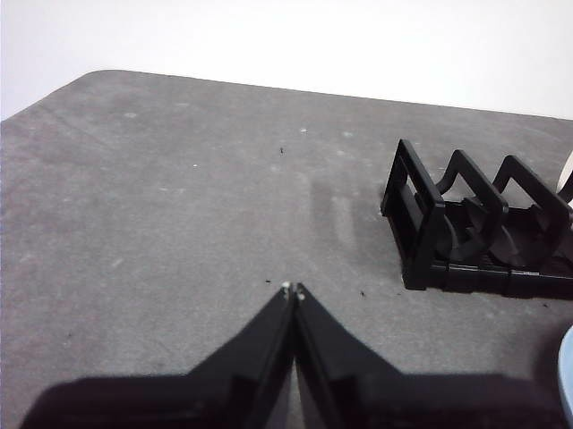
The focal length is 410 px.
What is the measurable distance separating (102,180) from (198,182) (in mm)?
93

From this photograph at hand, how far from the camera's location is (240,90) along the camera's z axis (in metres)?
0.710

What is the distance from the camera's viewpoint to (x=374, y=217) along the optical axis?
1.342ft

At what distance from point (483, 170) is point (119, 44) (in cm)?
63.0

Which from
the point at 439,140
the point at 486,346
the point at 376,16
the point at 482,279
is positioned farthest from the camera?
the point at 376,16

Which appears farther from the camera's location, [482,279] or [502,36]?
[502,36]

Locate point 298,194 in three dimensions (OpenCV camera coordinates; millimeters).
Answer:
(6, -22, 431)

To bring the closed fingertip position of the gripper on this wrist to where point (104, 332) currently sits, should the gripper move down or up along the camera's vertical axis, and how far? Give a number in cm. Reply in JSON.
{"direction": "down", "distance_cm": 4.7}

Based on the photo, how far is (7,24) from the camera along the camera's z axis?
693 mm

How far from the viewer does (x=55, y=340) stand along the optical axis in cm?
24.8

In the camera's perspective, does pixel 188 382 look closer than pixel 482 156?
Yes

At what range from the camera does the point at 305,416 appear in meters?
0.105

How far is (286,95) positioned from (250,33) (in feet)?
0.398

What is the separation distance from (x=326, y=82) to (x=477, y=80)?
0.276 m

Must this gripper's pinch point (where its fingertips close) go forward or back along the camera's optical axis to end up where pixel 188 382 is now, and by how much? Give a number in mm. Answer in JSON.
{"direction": "back", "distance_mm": 77}

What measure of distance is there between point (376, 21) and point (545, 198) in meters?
0.496

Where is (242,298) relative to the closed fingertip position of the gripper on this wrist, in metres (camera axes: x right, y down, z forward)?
(-0.037, 0.033, 0.162)

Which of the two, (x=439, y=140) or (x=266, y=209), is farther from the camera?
(x=439, y=140)

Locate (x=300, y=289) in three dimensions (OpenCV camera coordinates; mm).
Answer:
(2, 23, 128)

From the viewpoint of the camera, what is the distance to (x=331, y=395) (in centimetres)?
7.3

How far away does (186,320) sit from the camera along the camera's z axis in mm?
271

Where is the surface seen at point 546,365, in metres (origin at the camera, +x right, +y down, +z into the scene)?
(0.171, 0.102, 0.276)

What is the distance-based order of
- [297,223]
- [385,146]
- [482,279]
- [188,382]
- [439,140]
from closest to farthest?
1. [188,382]
2. [482,279]
3. [297,223]
4. [385,146]
5. [439,140]

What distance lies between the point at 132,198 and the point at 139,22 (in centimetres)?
45.7

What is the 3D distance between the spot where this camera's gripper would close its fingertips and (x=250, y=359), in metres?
0.050

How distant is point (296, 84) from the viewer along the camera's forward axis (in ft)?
2.475

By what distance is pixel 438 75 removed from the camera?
0.744m
